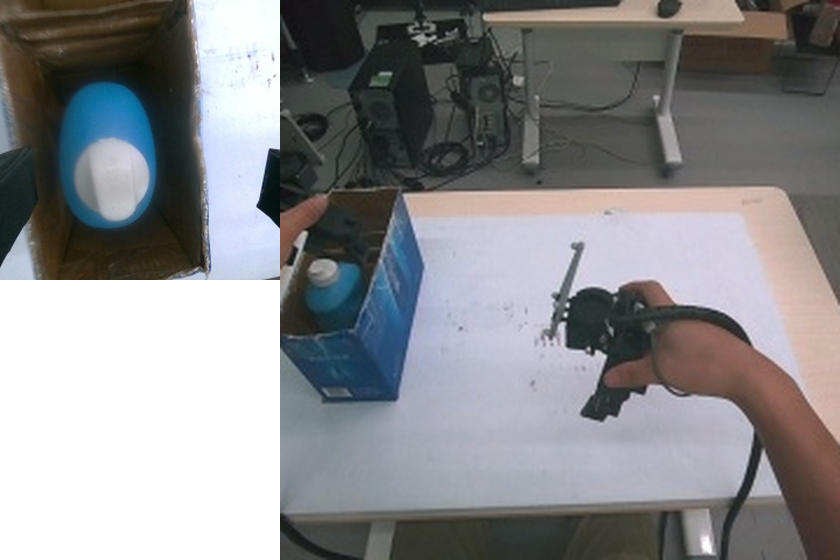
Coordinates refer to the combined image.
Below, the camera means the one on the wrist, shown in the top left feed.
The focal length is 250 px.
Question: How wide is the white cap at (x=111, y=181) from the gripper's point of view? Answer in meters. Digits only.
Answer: 0.032

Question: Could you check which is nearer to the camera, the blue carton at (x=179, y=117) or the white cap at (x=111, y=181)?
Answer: white cap

